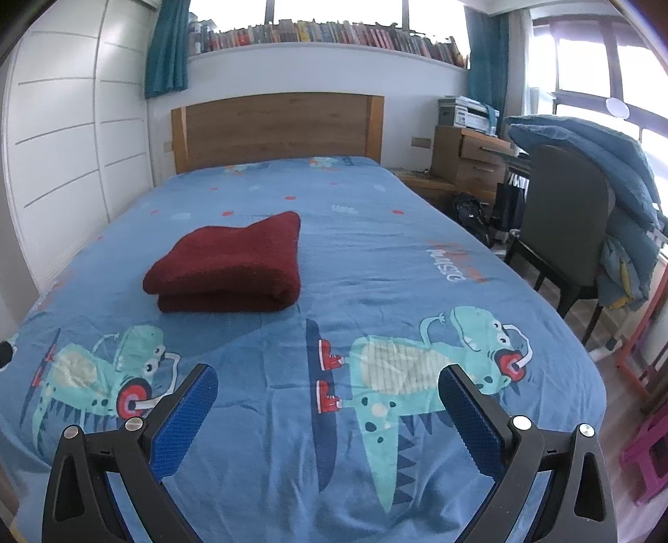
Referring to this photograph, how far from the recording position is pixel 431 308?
15.87 inches

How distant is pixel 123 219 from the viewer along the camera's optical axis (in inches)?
31.39

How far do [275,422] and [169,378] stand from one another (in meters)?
0.143

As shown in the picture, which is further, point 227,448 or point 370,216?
point 370,216

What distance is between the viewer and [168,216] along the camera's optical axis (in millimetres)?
790

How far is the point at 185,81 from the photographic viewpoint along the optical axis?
1410 mm

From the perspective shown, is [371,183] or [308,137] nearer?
[371,183]

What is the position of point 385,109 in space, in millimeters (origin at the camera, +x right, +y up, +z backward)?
(379, 1208, -1721)

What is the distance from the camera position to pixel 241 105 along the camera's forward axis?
1.570 m

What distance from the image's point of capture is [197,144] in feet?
5.472

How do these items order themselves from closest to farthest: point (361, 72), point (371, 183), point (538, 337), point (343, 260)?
point (538, 337)
point (343, 260)
point (371, 183)
point (361, 72)

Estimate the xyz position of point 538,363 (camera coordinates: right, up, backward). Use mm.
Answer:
(312, -133, -304)

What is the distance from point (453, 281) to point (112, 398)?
1.897 feet

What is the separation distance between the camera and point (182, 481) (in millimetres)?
163

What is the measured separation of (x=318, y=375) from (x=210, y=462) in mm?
152

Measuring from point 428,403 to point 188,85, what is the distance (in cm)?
233.1

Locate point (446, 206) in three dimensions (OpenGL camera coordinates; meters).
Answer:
(0.781, 0.462, -1.730)

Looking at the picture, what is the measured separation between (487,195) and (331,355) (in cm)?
188.9

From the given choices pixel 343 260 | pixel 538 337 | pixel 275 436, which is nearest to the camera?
pixel 275 436

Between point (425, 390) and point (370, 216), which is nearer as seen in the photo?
point (425, 390)

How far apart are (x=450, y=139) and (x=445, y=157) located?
0.153m

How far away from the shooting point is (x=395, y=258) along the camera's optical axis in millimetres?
542

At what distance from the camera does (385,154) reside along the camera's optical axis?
1.891 metres
